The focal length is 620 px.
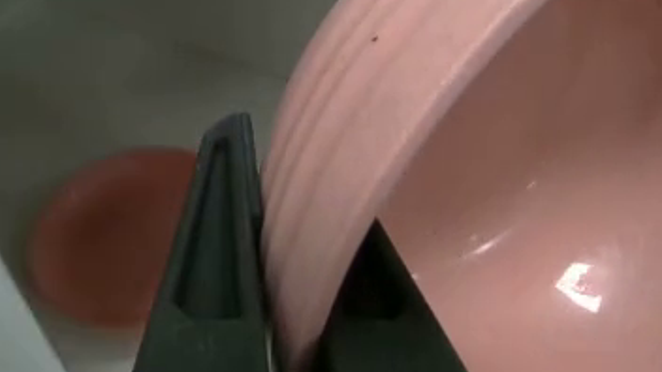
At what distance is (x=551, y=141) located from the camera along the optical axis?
16.1cm

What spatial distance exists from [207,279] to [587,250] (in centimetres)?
12.0

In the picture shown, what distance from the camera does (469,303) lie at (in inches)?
6.45

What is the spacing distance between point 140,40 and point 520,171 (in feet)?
1.668

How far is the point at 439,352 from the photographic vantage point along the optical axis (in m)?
0.076

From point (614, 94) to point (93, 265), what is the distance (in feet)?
1.200

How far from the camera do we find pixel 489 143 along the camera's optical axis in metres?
0.154

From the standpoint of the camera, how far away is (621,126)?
0.161 m

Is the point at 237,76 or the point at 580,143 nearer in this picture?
the point at 580,143

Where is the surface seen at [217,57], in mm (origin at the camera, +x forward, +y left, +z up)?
(559, 107, 120)

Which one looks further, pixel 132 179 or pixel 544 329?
pixel 132 179

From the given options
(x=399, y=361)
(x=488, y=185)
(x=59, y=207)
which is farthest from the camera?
(x=59, y=207)

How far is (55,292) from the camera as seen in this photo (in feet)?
1.322

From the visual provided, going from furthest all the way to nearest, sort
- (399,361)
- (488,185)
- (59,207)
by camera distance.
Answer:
1. (59,207)
2. (488,185)
3. (399,361)

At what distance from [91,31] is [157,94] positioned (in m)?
0.111

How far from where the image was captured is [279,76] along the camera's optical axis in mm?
551

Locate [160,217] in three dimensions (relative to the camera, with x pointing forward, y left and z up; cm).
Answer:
(45.8, 13.2, -2.4)

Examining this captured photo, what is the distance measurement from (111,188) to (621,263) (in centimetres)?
38.8

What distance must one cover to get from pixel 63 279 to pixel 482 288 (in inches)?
13.30

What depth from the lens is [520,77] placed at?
0.147m

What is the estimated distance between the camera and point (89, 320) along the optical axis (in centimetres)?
39.4

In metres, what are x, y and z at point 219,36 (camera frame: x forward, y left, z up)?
(0.541, 0.102, 0.135)

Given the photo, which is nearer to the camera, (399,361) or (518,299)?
(399,361)
